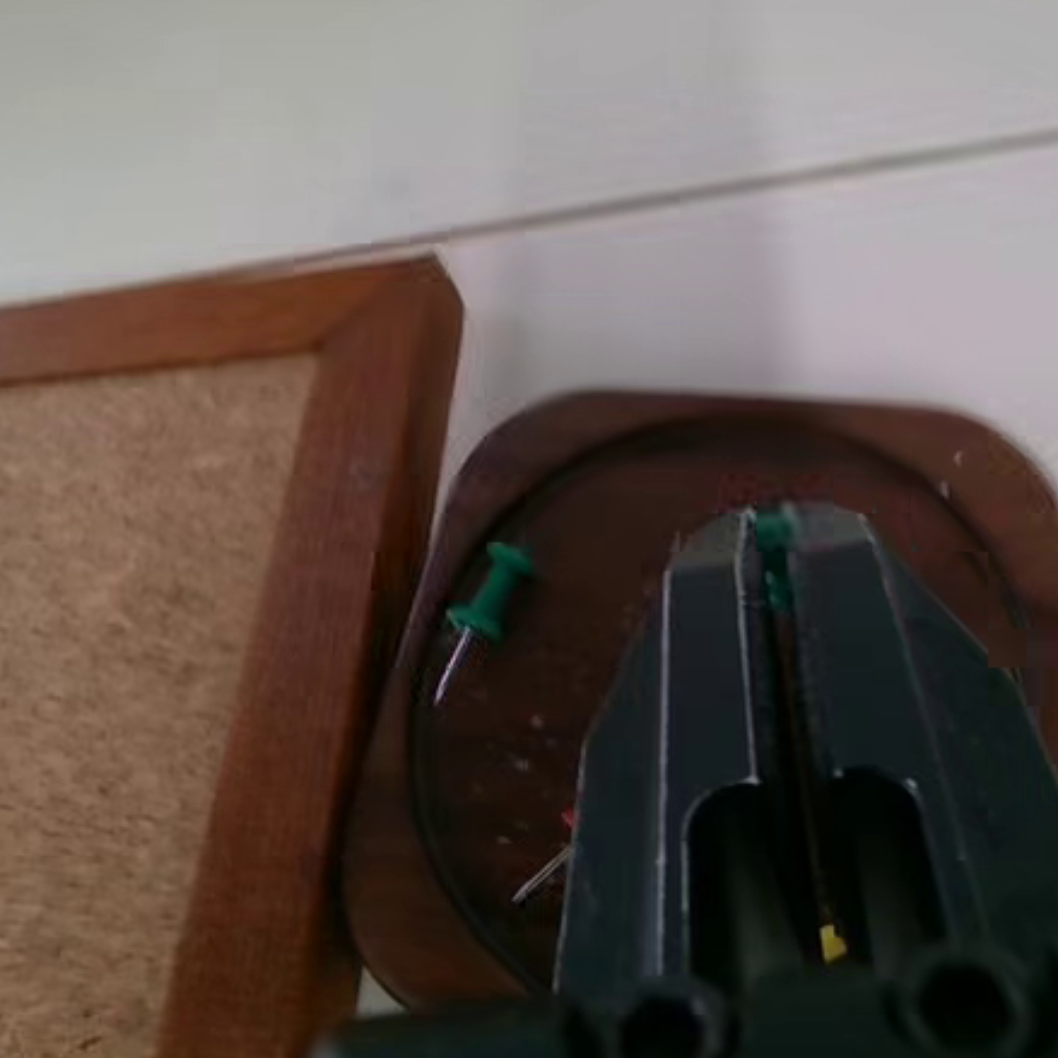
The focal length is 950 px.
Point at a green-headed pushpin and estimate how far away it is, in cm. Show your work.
Position in the image: (478, 615)
Endpoints: (436, 688), (520, 550)
Size in pixels = √((520 − 436)² + (688 − 550)²) = 162 px
Actual size ≈ 2.1 cm
Depth = focal length × actual size ÷ size in pixels = 950 × 2.1 ÷ 162 = 12.3 cm
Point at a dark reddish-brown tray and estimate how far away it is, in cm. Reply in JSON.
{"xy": [596, 478], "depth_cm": 13.3}
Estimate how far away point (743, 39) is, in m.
0.18
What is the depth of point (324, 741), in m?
0.12
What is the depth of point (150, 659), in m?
0.13
